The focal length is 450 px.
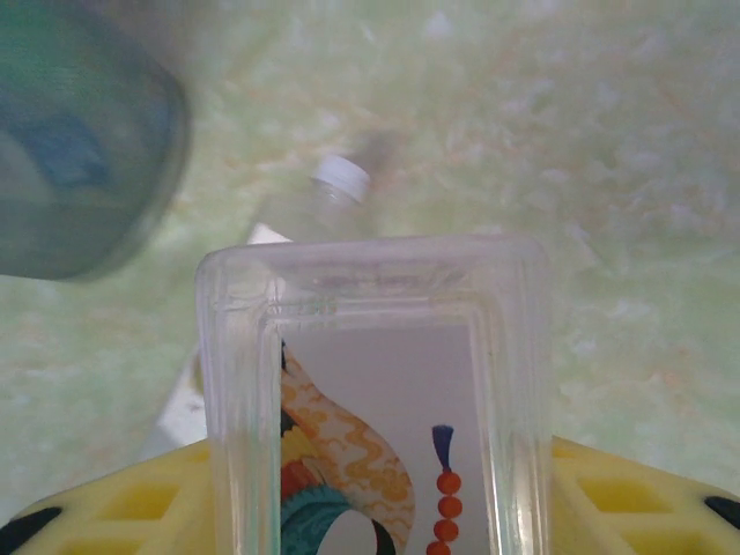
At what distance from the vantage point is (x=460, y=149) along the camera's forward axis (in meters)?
0.270

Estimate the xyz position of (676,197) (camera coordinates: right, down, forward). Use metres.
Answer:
(0.149, -0.040, 0.219)

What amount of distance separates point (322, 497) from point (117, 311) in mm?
352

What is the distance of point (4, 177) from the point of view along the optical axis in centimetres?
26.1

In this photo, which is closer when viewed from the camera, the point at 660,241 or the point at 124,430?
the point at 660,241

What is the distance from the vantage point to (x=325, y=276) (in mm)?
75

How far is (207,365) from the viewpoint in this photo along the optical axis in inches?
2.83

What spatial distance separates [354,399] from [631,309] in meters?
0.196

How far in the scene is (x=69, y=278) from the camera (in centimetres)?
36.5

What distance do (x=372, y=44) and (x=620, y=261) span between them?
218 mm

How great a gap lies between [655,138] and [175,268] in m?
0.324

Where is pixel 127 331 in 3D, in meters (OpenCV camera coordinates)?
(-0.192, 0.041, 0.350)

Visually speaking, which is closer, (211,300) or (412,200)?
(211,300)

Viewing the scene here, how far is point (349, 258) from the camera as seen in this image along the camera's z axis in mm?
76

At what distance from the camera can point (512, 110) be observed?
26.2 centimetres

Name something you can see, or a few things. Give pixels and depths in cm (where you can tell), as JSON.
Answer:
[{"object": "white-capped bottle", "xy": [341, 178], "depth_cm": 25.0}, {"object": "clear square-sided bottle", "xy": [370, 383]}]

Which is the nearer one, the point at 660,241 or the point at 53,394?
the point at 660,241

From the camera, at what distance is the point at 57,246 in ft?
1.059
